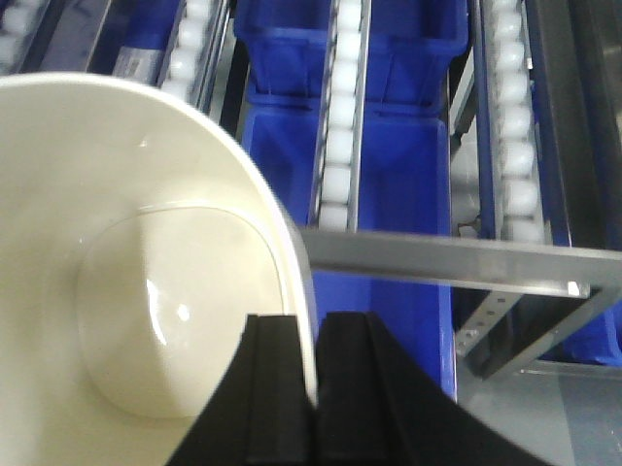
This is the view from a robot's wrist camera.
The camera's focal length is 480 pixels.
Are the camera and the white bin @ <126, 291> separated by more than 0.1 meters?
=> Yep.
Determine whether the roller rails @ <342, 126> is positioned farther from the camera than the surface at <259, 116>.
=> Nope.
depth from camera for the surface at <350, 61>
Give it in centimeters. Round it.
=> The depth is 45 centimeters.
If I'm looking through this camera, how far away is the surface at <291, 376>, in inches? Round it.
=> About 4 inches from the camera.
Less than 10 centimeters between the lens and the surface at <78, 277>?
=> Nope.
